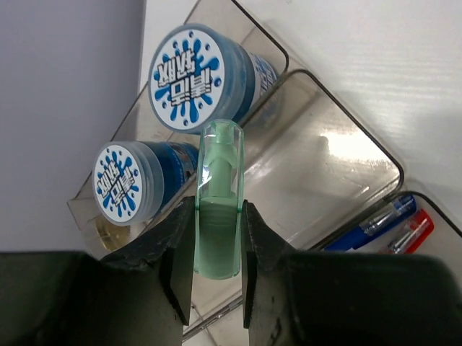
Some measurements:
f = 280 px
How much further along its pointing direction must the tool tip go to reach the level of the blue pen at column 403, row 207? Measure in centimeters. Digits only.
1.1
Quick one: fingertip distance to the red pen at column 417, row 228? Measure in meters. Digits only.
0.117
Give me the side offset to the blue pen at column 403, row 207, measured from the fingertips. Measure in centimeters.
right: 10.8
